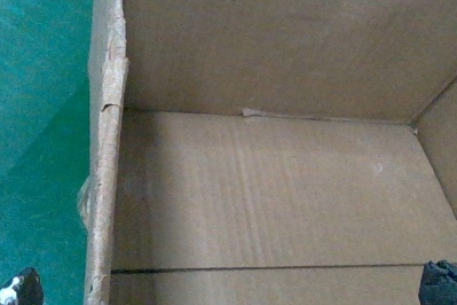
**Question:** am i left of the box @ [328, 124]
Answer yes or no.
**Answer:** yes

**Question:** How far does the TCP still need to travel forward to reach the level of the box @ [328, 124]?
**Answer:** approximately 12.7in

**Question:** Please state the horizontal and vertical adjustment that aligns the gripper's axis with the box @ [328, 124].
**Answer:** right by 4.5in / down by 4.2in

